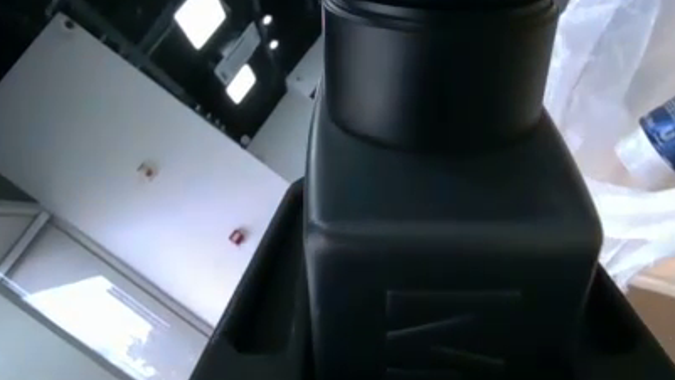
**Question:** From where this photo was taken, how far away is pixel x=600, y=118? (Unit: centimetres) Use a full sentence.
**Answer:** The estimated depth of pixel x=600, y=118 from the camera is 50.4 cm.

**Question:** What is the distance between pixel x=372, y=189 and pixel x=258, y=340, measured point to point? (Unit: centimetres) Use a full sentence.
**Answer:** Pixel x=258, y=340 lies at a distance from pixel x=372, y=189 of about 3.3 cm.

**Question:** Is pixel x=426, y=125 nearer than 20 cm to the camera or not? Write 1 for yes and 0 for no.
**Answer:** 1

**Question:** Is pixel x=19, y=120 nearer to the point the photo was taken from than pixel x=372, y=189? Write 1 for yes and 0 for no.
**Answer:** 0

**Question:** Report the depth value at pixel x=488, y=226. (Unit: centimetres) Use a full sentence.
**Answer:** From the viewpoint of this photo, pixel x=488, y=226 is 6.2 cm away.

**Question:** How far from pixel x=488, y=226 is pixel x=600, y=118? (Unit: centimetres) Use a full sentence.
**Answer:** The Euclidean distance from pixel x=600, y=118 to pixel x=488, y=226 measures 50.3 cm.

